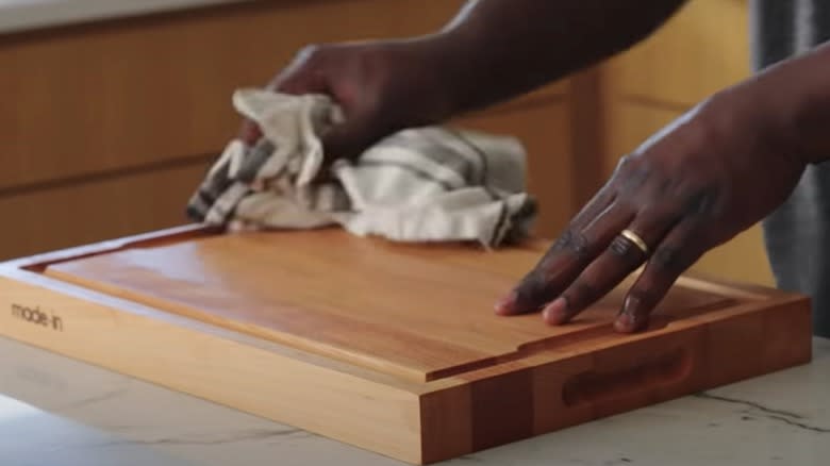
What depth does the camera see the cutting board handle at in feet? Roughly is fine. 6 feet
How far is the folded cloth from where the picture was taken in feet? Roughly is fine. 7 feet
